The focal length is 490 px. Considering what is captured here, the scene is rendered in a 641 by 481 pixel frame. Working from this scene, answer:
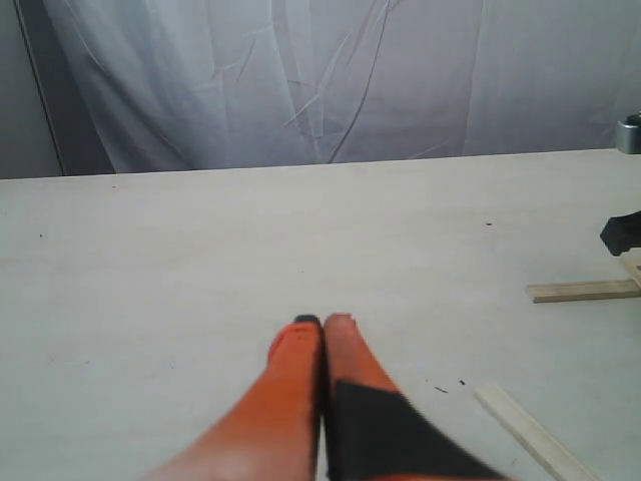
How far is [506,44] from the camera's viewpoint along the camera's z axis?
0.762 meters

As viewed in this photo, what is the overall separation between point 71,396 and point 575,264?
449mm

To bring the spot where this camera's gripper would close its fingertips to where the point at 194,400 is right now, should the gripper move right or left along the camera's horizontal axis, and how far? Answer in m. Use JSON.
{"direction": "left", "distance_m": 0.086}

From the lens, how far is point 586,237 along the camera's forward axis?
52.4 centimetres

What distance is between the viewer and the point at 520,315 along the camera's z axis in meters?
0.416

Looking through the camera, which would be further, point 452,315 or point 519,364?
point 452,315

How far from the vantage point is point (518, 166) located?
0.693 metres

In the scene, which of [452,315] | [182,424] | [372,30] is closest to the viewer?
[182,424]

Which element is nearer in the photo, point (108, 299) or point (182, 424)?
point (182, 424)

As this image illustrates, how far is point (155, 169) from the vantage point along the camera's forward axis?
90.0 cm

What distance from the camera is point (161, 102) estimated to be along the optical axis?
31.36 inches

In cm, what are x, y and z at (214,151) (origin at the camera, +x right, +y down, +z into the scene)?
(-17.5, -11.1, 82.8)

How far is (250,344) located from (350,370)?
31.1cm

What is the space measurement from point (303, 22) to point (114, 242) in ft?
1.372

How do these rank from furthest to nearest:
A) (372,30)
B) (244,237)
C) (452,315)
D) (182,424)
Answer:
(372,30), (244,237), (452,315), (182,424)

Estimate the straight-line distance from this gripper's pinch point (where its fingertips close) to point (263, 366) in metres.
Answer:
0.261

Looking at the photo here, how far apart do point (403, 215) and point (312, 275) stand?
0.515 ft

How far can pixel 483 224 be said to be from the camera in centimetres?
55.1

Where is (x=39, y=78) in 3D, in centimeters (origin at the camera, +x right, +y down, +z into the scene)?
(-49.6, -24.8, 88.5)

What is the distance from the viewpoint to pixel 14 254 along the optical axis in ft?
1.630

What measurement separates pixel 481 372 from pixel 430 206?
259 mm

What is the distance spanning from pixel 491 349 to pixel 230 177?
40.7cm

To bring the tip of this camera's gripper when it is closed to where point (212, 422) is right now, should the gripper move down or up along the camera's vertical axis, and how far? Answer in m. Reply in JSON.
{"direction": "down", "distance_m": 0.101}

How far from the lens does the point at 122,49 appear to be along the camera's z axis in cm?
75.9

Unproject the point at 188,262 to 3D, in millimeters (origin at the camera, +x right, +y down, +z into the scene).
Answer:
(-128, 43, 485)

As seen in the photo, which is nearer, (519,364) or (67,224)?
(519,364)

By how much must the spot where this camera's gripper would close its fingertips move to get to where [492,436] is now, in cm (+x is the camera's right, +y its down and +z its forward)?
(10.8, 10.6, 19.5)
